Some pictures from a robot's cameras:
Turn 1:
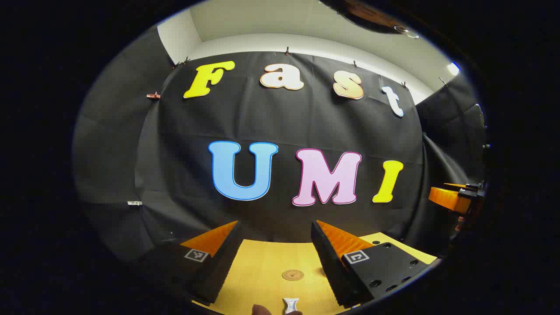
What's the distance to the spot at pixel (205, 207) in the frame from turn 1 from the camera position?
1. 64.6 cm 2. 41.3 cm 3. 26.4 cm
1
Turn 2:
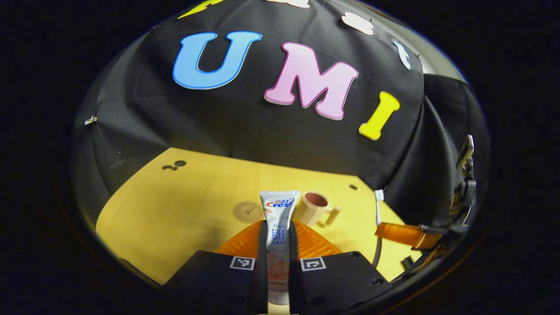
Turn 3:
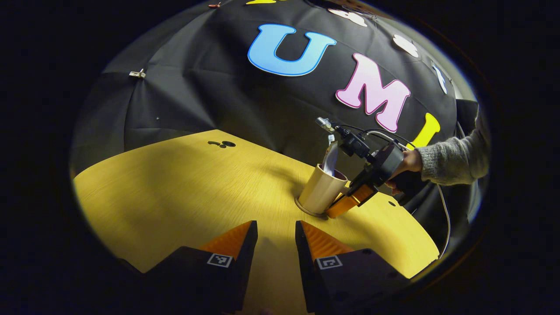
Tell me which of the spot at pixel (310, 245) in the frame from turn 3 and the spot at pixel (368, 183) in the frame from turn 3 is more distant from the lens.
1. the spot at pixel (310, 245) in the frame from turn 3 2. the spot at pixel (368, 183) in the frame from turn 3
2
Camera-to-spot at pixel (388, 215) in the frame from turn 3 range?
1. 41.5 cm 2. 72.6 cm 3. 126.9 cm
1
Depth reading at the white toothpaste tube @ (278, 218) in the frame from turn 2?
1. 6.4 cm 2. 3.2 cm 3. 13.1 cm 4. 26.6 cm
3
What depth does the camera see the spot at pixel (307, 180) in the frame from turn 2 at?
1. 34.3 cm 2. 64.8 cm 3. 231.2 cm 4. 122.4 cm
2
